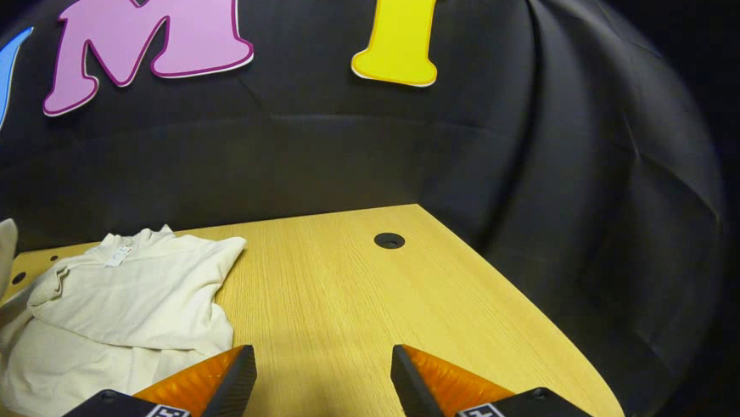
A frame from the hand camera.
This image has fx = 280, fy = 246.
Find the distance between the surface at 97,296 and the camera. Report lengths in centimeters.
about 23.9cm

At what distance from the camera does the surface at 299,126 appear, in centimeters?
about 42.9cm

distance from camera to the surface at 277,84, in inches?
about 14.5in

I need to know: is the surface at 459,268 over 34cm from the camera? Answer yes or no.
yes

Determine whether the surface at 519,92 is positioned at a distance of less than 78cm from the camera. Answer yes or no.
yes

